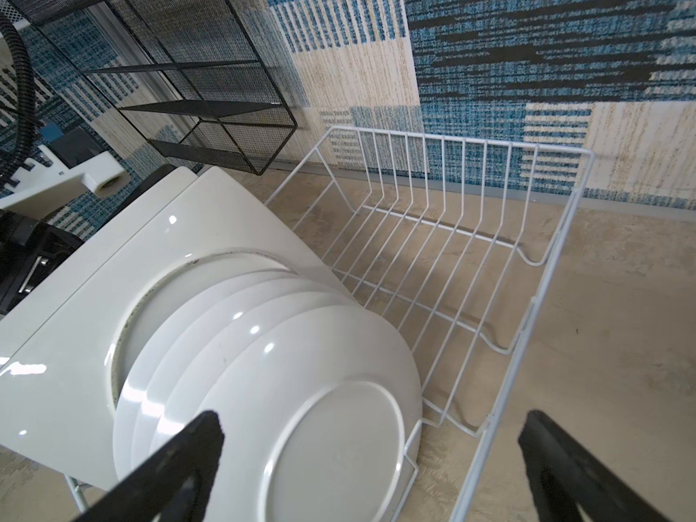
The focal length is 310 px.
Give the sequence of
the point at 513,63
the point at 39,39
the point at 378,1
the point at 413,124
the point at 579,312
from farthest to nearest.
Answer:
the point at 39,39
the point at 413,124
the point at 378,1
the point at 513,63
the point at 579,312

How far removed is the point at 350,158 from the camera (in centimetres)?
59.7

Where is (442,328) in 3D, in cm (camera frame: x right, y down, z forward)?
(10.8, 7.1, 34.4)

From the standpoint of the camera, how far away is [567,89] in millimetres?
325

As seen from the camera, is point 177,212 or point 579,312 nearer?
point 177,212

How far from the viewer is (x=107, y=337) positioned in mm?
221

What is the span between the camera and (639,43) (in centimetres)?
26.7

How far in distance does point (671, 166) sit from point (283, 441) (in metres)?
0.466

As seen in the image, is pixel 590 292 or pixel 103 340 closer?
pixel 103 340

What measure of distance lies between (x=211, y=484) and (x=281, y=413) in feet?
0.324

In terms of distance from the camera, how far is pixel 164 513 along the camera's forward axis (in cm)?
8.5

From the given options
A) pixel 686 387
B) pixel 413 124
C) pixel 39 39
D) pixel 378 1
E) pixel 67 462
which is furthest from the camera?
pixel 39 39

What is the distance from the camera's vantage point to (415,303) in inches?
14.61

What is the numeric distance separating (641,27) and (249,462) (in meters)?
0.451

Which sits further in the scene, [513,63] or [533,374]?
[513,63]

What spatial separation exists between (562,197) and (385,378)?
0.350 metres

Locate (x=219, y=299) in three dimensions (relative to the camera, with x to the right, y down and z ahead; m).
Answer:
(-0.095, 0.027, 0.242)

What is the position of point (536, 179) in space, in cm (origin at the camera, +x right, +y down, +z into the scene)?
(26.9, -10.9, 42.1)

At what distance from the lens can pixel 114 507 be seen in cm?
6.6

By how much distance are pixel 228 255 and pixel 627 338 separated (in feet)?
1.205

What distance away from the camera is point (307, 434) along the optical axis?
19.6 cm

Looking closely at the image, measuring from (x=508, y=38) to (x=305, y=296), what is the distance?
337 mm

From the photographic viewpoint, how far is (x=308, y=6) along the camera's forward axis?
1.389 ft
